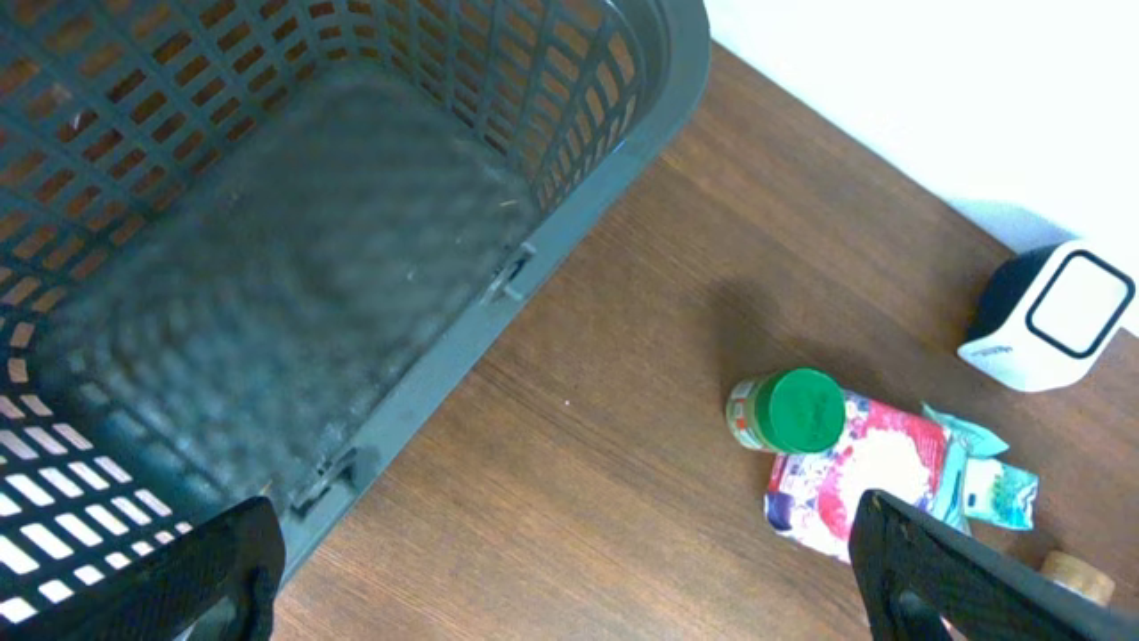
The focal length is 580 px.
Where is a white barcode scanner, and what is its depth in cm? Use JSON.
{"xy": [1058, 296], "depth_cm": 51.5}
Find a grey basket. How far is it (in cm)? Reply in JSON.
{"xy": [310, 177], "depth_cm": 46.8}
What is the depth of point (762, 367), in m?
0.539
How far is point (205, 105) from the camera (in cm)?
40.5
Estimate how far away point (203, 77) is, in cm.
38.8
